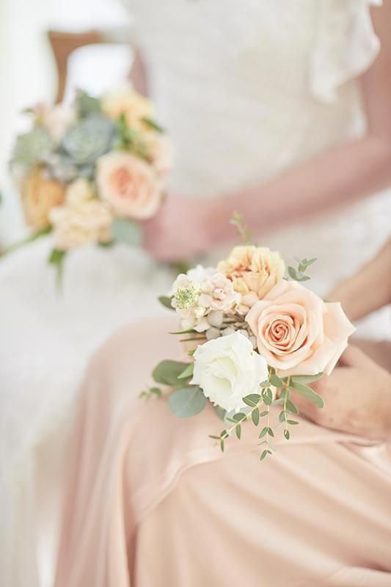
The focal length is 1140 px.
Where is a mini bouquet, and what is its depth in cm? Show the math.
Location: (249, 343)
Edge pixels: (212, 437), (302, 259)
Size in pixels = √((302 − 212)² + (437 − 259)²) = 199 px
True size ≈ 16.1 cm
Depth = focal length × true size / size in pixels = 1140 × 16.1 / 199 = 92.2 cm
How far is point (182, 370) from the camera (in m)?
1.024
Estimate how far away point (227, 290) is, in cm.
91.6
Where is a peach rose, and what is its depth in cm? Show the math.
Location: (299, 330)
Edge pixels: (254, 305), (341, 354)
Size in pixels = √((341 − 254)² + (354 − 305)²) = 100 px
True size ≈ 8.0 cm
Depth = focal length × true size / size in pixels = 1140 × 8.0 / 100 = 91.2 cm
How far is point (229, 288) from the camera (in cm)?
91.6
